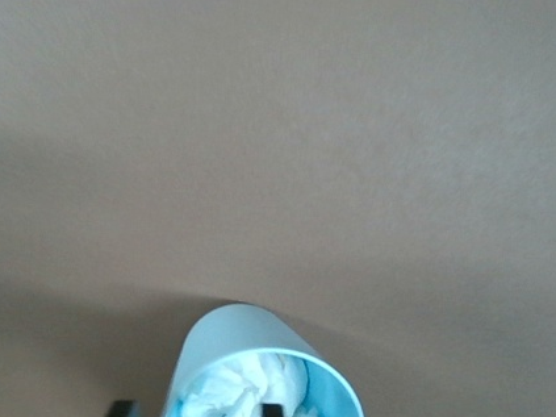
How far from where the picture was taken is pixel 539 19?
0.840 ft

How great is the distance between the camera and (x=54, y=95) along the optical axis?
0.746 feet

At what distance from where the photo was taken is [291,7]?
0.785ft

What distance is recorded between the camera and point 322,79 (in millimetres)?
245

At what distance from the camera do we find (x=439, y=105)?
0.253 metres

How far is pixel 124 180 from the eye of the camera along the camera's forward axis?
0.776 ft

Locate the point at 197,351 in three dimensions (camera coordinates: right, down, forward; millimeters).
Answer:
(-31, 56, 193)

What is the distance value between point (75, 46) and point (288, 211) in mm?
123

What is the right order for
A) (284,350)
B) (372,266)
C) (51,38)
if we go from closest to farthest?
(284,350), (51,38), (372,266)

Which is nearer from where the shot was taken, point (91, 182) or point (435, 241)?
point (91, 182)

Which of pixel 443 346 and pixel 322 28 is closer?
pixel 322 28

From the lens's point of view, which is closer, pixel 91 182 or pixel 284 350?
pixel 284 350

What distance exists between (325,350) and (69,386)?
0.132 metres

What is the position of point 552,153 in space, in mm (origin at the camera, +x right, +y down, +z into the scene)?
(133, -26, 265)

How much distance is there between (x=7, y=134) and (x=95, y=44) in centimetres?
5.8

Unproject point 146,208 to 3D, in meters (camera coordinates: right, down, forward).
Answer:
(-0.063, 0.000, 0.240)

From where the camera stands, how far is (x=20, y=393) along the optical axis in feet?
0.786

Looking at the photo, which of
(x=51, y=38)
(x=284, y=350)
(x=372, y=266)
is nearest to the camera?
(x=284, y=350)

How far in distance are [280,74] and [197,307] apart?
4.62 inches

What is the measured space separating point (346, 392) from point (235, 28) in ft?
0.538

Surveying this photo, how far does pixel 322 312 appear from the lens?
256mm

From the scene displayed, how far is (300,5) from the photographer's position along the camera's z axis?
240 mm

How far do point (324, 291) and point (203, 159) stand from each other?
0.088 meters
